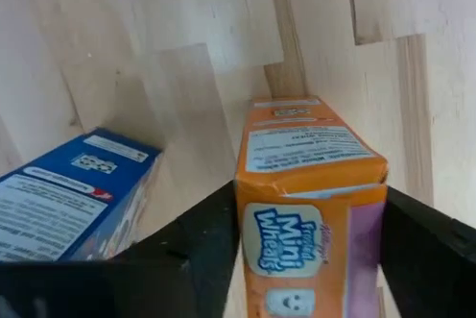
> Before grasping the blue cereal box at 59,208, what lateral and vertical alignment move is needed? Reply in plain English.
9.4 cm left and 0.8 cm down.
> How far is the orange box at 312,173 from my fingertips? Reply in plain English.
2.8 cm, roughly.
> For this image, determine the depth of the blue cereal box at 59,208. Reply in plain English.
Maybe 11.7 cm.
